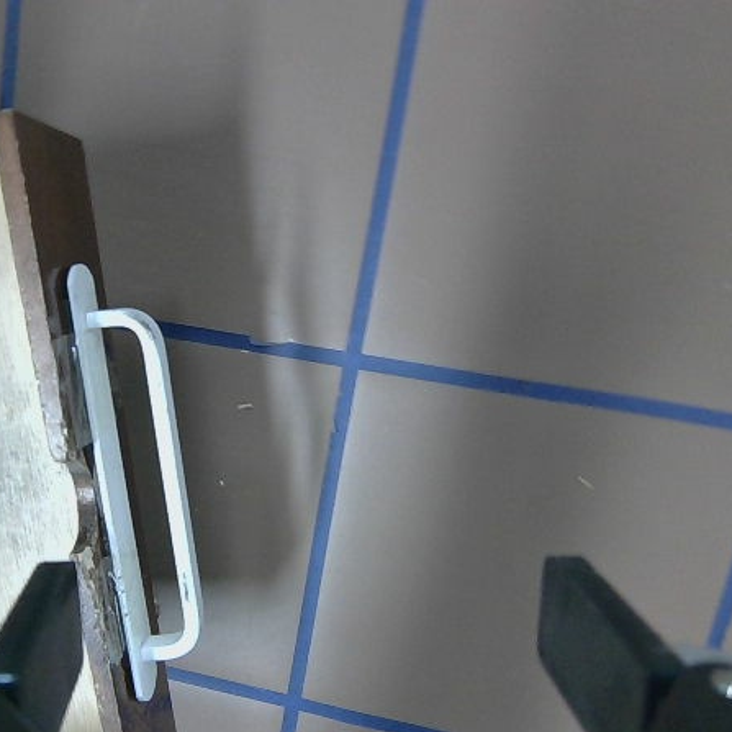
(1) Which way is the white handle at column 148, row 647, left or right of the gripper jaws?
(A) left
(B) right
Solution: A
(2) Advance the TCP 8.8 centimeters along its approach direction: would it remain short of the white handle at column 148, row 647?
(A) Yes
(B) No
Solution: A
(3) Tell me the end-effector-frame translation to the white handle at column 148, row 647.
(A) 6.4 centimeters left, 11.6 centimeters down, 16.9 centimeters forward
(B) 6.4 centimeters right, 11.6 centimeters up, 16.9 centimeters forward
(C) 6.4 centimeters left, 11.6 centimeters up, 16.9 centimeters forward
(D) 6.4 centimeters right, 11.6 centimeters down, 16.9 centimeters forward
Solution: A
